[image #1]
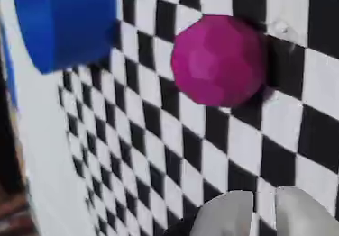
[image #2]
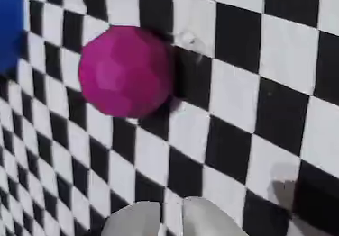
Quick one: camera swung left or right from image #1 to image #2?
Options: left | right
right
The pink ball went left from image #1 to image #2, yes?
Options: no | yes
yes
